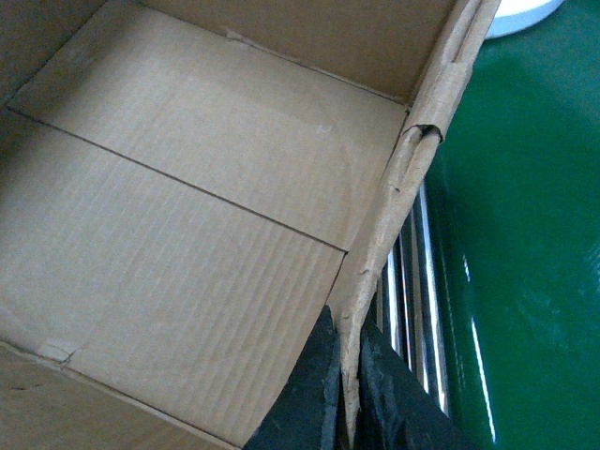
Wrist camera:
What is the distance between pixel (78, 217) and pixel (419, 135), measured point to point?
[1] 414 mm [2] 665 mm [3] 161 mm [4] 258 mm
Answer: 4
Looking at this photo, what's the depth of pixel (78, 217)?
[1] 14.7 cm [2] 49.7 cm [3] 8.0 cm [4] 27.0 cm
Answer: 4
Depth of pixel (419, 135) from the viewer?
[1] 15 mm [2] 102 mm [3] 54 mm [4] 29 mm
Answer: 2
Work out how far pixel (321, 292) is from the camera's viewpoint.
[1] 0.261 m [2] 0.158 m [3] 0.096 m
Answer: 1
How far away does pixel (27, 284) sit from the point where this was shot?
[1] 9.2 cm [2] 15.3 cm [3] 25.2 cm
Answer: 3
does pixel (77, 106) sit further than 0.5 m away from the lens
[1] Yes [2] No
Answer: 2
